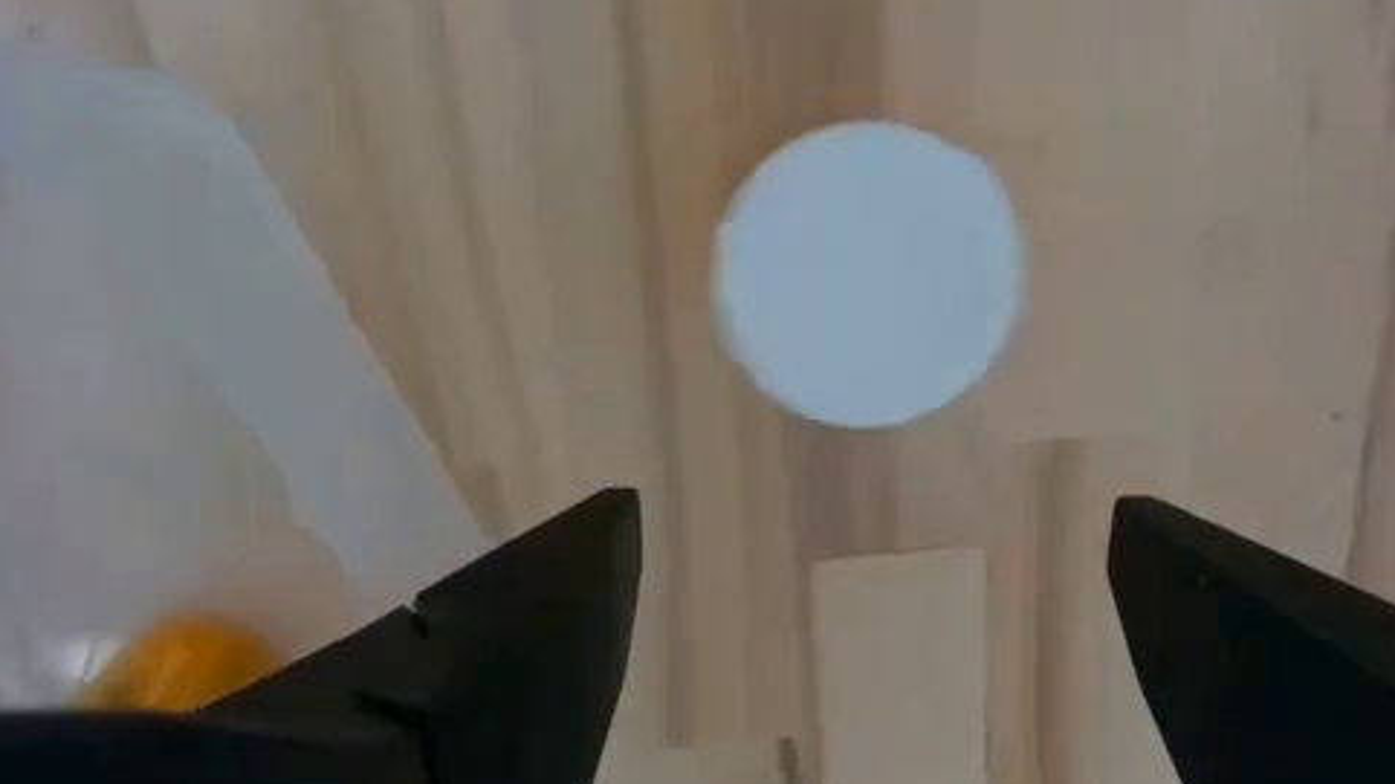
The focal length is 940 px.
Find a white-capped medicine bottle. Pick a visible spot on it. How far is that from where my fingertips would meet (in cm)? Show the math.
Where the fingertips would meet: pixel (896, 546), depth ~ 11.0 cm
White-capped medicine bottle: pixel (869, 273), depth ~ 14.2 cm
Ahead = object depth - fingertip depth = 14.2 - 11.0 = 3.2 cm
Right of the fingertips ~ -0.1 cm
Down from the fingertips ~ -3.6 cm
Distance = sqrt(ahead**2 + right**2 + down**2) = sqrt(3.2**2 + (-0.1)**2 + (-3.6)**2) = 4.8 cm
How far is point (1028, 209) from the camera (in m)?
0.201
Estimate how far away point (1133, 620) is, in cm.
10.2
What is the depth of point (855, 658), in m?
0.236
